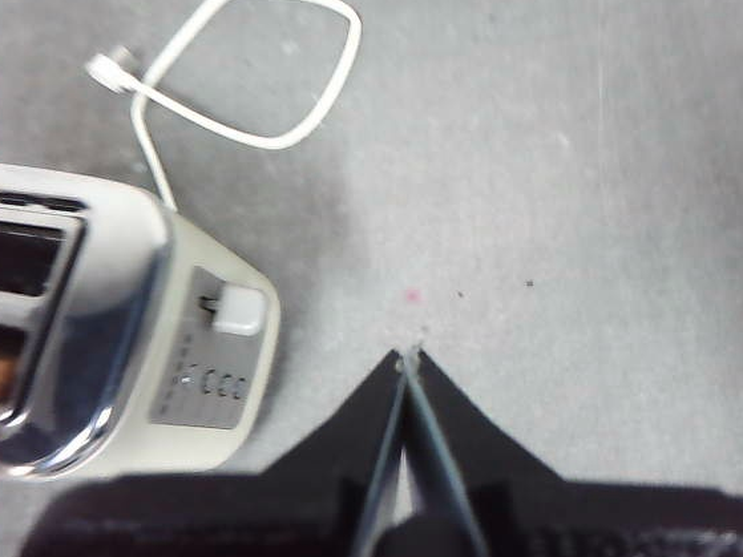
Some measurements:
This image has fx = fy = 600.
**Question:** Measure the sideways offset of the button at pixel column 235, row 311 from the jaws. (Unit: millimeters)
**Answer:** left: 95

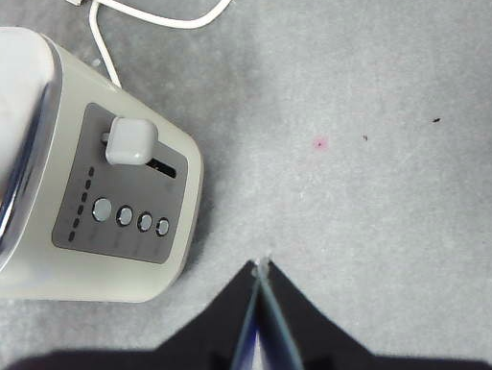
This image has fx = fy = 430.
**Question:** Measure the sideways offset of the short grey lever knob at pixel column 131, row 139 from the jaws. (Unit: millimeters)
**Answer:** left: 74

